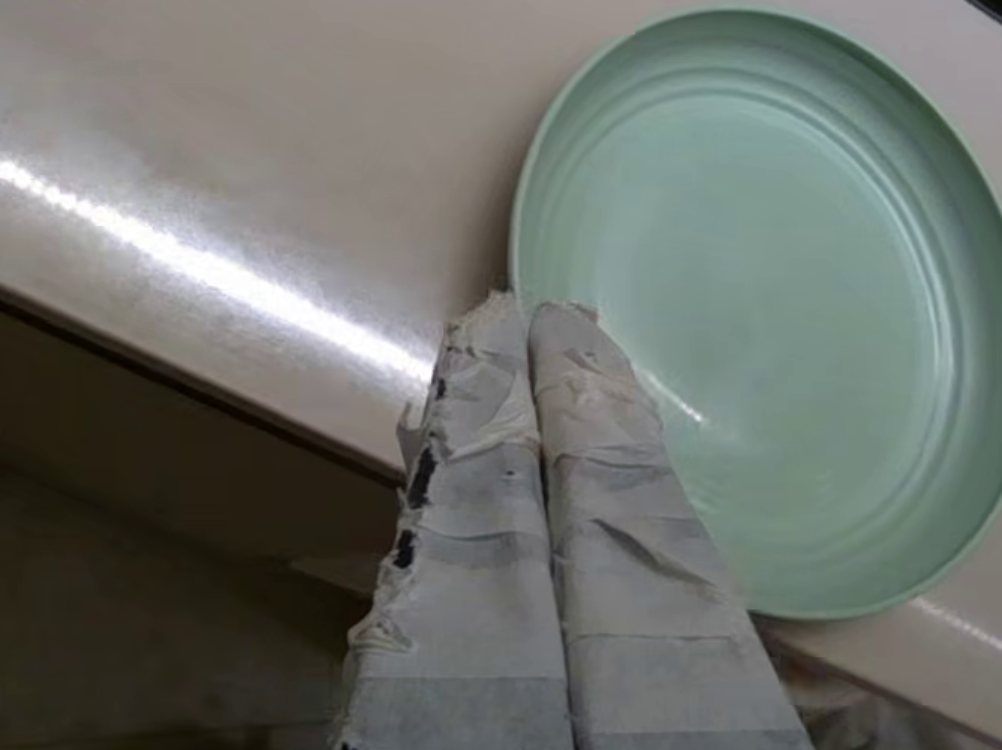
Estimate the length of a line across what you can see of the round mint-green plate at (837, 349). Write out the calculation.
True span ≈ 19.4 cm
Endpoints: (613, 46), (978, 538)
Apparent span = sqrt((978 - 613)^2 + (538 - 46)^2) = 613 px
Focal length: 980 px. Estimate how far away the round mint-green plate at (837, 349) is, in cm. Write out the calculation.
Distance = focal length * true span / apparent span = 980 * 19.4 / 613 = 31.0 cm
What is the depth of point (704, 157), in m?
0.32
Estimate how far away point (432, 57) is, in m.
0.30
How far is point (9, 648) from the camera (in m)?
1.04
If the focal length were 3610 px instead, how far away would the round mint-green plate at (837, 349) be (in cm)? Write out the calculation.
Distance = focal length * true span / apparent span = 3610 * 19.4 / 613 = 114.2 cm
